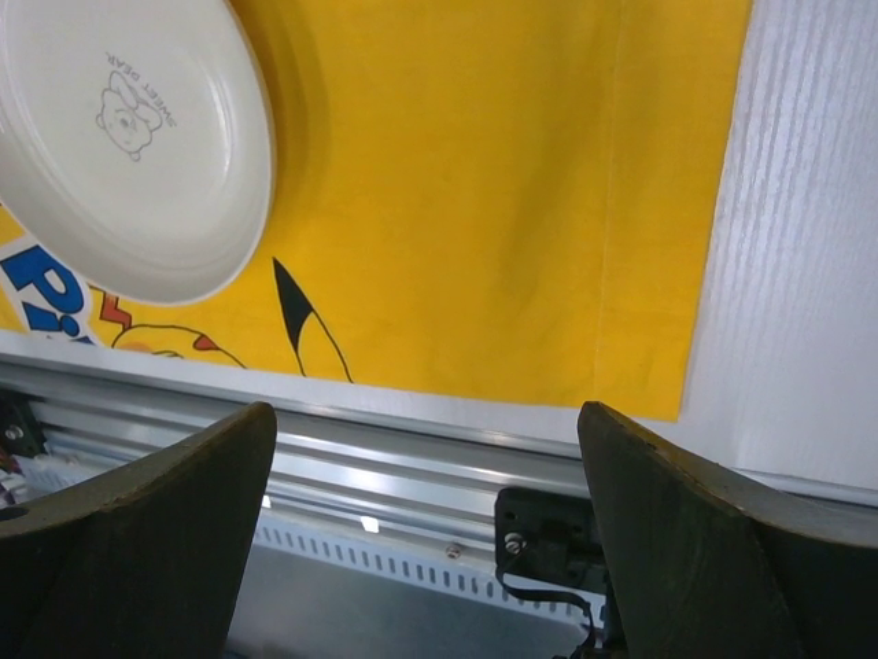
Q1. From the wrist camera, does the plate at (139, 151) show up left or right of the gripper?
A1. left

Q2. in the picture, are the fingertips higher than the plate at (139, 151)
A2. no

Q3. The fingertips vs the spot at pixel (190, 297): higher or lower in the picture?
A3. lower

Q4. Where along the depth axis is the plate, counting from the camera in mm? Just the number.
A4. 285

